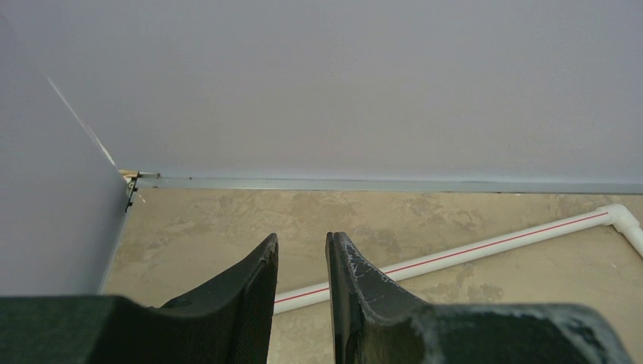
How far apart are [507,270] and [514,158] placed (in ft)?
0.64

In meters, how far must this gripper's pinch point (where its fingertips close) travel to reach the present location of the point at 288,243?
0.39

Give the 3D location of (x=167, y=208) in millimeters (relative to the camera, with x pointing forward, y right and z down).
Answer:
(544, -267, 40)

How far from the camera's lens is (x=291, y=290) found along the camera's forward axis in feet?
1.59

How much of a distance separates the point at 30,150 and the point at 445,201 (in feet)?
2.00

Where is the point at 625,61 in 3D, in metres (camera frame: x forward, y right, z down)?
(0.420, 0.389, -0.161)

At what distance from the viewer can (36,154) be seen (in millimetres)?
390

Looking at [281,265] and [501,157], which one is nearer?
[281,265]

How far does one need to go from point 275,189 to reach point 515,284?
42.5 cm

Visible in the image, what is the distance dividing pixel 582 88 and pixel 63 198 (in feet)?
2.40

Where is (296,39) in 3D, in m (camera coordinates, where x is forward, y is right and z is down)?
(0.376, -0.034, -0.169)

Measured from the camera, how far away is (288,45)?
381 millimetres

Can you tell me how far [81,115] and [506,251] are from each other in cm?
69.5

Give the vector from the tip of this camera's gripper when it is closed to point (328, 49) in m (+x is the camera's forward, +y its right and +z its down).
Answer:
(0.240, 0.010, -0.187)

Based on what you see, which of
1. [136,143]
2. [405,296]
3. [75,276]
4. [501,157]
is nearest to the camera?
[405,296]

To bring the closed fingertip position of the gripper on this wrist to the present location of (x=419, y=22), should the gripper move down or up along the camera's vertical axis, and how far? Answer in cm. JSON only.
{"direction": "up", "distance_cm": 20.8}

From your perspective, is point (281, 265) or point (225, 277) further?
point (281, 265)

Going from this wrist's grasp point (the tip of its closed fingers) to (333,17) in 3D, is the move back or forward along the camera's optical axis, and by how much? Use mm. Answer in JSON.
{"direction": "forward", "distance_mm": 207}

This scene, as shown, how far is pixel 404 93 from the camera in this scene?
1.468ft

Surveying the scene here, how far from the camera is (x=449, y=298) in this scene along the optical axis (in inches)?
19.52

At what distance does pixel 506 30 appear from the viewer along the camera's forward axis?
0.38m

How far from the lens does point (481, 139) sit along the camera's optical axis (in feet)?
1.74

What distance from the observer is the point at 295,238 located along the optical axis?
531 millimetres

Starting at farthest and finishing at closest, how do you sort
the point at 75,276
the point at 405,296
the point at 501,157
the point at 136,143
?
the point at 501,157, the point at 136,143, the point at 75,276, the point at 405,296

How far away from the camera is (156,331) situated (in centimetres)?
4.1

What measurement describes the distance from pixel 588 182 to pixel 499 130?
11.33 inches
